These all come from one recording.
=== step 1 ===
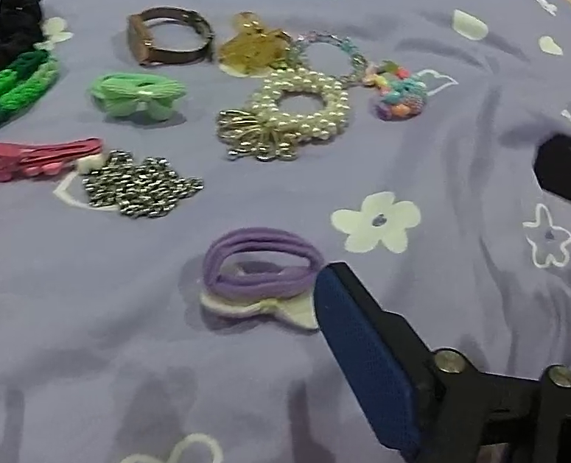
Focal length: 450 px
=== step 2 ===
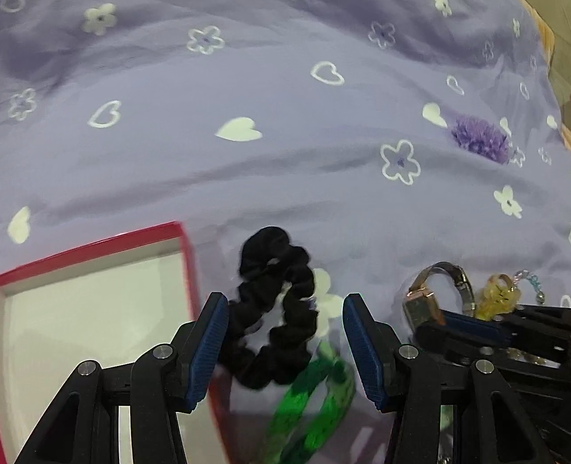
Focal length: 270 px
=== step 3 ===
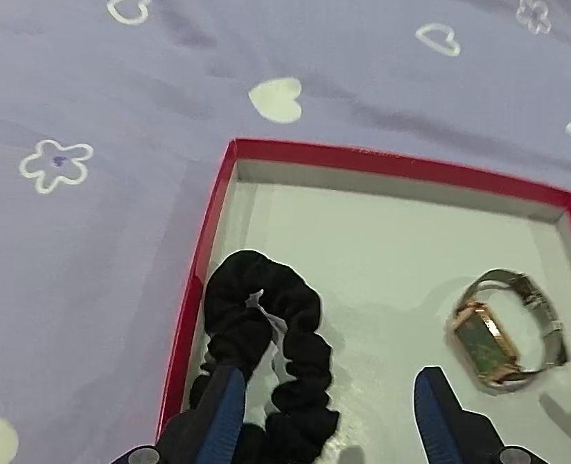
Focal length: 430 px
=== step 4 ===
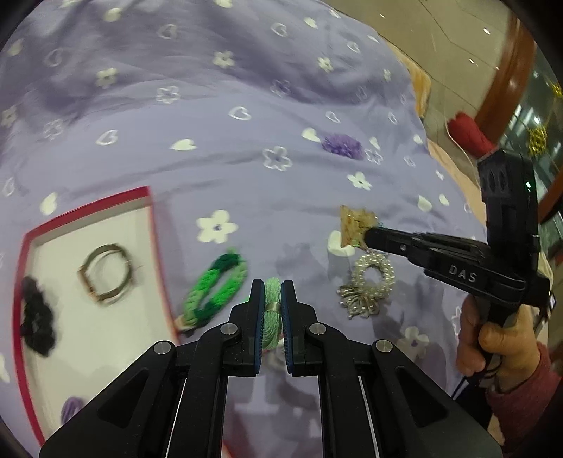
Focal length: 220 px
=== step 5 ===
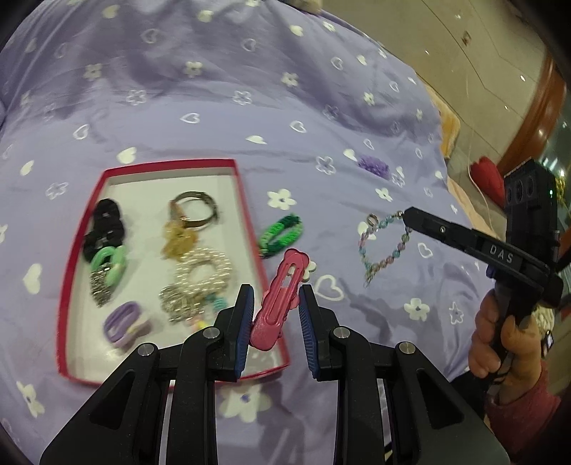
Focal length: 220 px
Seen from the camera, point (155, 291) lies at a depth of 19.8 centimetres.
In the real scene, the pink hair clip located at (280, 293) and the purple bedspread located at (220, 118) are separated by 40.8 centimetres, point to point.
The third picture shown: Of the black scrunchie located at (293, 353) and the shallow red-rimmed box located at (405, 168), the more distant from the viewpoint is the shallow red-rimmed box.
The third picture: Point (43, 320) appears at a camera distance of 16.6 centimetres.
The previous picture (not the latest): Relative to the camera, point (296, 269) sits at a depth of 22.4 centimetres.
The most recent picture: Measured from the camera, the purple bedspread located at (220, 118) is 40.0 centimetres away.
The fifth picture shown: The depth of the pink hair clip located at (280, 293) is 11.6 centimetres.
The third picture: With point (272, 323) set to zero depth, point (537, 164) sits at 8.4 centimetres.
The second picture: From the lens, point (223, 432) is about 10.4 centimetres away.
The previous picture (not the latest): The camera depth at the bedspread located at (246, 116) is 37.1 centimetres.
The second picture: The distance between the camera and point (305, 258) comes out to 15.6 centimetres.
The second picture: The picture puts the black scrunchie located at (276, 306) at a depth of 16.2 centimetres.
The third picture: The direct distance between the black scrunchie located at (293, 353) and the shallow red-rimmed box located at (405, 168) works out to 12.5 centimetres.
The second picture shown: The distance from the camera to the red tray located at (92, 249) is 15.2 centimetres.
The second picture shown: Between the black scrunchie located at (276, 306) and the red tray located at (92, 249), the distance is 13.1 centimetres.
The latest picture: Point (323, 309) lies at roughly 9.7 centimetres from the camera.
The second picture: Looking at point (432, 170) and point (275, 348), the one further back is point (432, 170).
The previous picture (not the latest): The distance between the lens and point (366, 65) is 44.4 centimetres.
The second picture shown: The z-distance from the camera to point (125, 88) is 22.5 centimetres.
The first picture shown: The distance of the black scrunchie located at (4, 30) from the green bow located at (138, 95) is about 13.0 centimetres.
